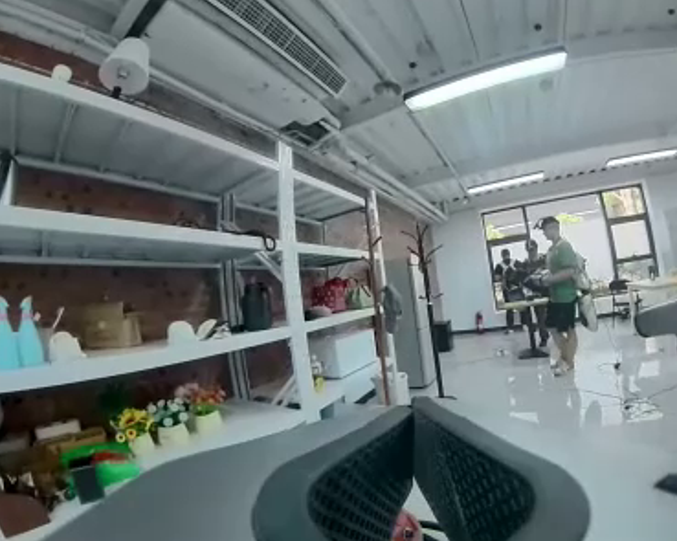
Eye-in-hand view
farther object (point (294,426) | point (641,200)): point (641,200)
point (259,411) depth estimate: 1.4 m
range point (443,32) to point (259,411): 2.7 m
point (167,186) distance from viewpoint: 1.5 m
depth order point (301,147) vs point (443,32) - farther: point (301,147)
